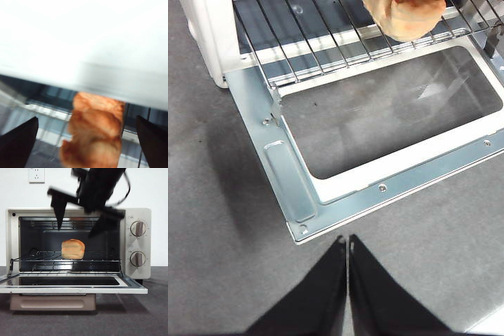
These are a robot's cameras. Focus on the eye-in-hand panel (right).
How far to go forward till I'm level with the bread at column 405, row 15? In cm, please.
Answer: about 17 cm
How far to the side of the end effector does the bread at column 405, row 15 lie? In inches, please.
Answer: right 2 in
